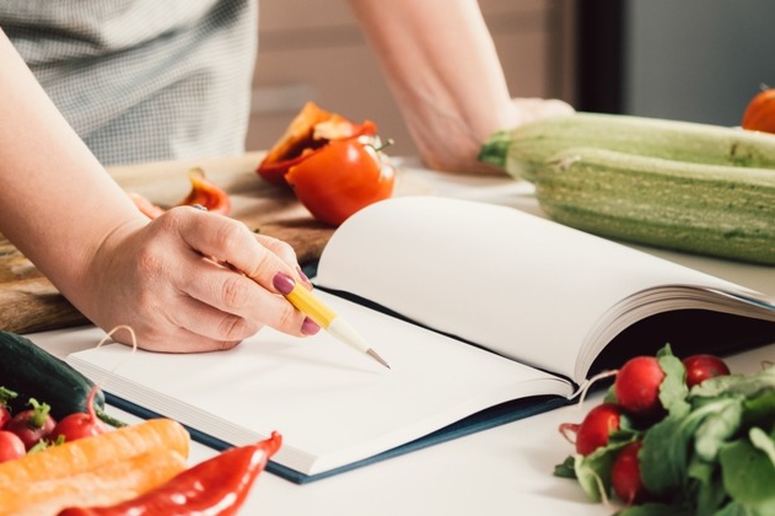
How far back from the lens is the radish at (80, 423)? Tell me briefly. Roughly 807 mm from the viewpoint.
What's the depth of the red tomato at (342, 179) in this frame? Answer in a sentence. It's about 1208 mm away.
Can you tell me whether the orange carrot at (16, 499) or the yellow pencil at (329, 321) is closer to the camera? Answer in a sentence. The orange carrot is closest.
